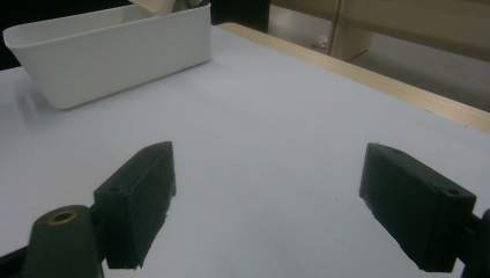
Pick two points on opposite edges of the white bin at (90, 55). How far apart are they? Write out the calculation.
Actual span ≈ 25.7 cm
Edge pixels: (25, 69), (210, 37)
Span in the image = √((210 - 25)² + (69 - 37)²) = 188 px
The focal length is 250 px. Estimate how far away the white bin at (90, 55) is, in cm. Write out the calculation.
Depth = focal length · actual span / span in the image = 250 · 25.7 / 188 = 34.2 cm
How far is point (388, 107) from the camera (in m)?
0.34
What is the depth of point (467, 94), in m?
1.59
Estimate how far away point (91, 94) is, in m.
0.36
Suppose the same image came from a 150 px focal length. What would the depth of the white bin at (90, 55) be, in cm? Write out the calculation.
Depth = focal length · actual span / span in the image = 150 · 25.7 / 188 = 20.5 cm
